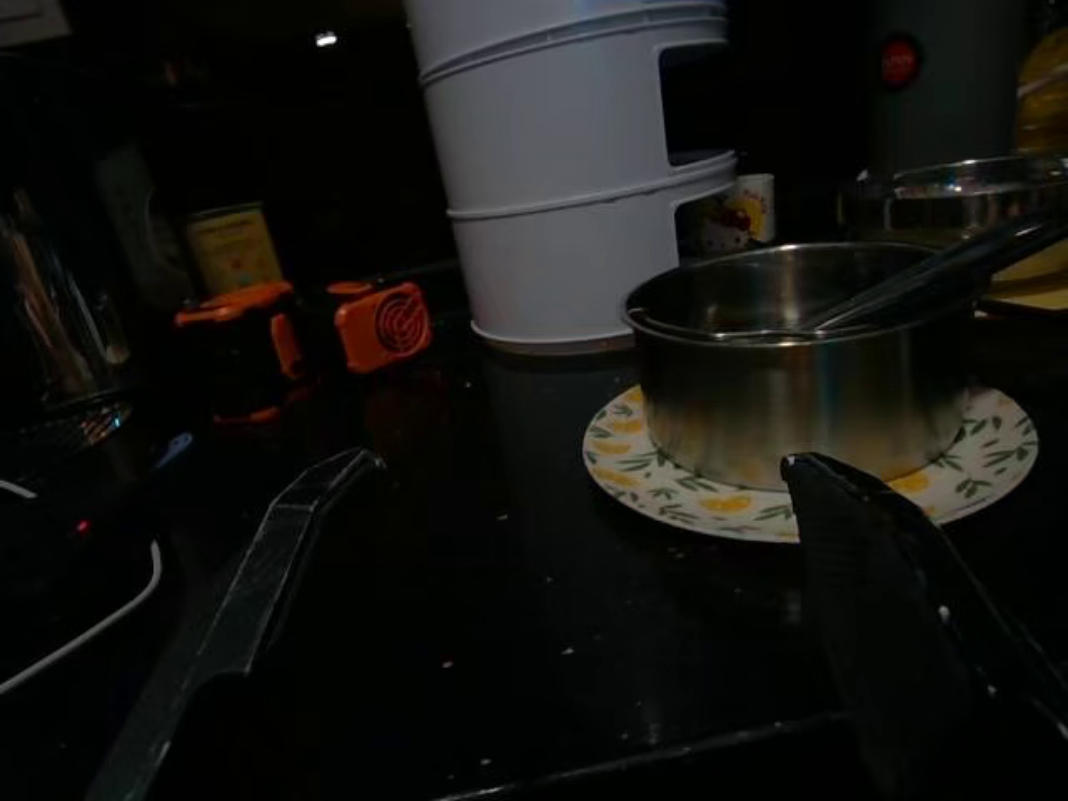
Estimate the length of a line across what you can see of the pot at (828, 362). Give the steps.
Physical size ≈ 12.8 cm
Edge pixels: (640, 380), (964, 350)
Size in the image = √((964 − 640)² + (380 − 350)²) = 325 px
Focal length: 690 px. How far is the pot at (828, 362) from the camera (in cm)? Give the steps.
Distance = focal length × physical size / size in the image = 690 × 12.8 / 325 = 27.2 cm
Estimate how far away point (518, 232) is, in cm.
48.4
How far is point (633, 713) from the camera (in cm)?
19.5
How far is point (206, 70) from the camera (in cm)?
63.8
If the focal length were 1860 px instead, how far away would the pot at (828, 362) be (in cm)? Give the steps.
Distance = focal length × physical size / size in the image = 1860 × 12.8 / 325 = 73.3 cm
